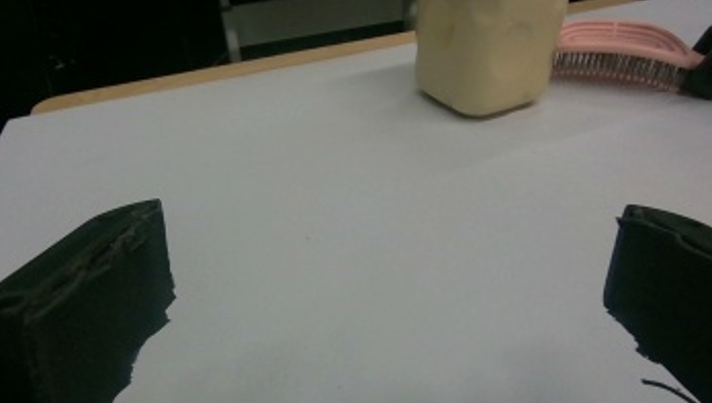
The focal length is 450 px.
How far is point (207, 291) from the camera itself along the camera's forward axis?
0.20 metres

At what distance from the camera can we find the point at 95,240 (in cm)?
7.0

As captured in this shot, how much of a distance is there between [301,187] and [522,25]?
0.582 ft

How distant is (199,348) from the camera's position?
0.586 ft

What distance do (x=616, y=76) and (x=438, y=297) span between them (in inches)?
11.45

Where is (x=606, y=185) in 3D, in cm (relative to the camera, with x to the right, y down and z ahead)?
(14.5, -0.9, 26.0)

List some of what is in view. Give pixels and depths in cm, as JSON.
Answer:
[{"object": "brush", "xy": [618, 50], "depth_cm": 34.9}]

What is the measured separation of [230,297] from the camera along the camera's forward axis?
0.656 feet

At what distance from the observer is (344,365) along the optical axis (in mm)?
171

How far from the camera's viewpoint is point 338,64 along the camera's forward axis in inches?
17.09

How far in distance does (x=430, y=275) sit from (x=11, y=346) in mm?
173

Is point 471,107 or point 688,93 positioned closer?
point 471,107

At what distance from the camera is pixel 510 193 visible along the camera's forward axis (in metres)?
0.26

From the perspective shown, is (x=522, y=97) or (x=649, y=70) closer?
(x=522, y=97)

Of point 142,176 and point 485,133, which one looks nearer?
point 142,176

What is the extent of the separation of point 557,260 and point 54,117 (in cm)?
38.6

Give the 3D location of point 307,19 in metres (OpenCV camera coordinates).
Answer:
(-0.188, -0.706, 1.718)

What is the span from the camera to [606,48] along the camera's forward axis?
0.35 metres
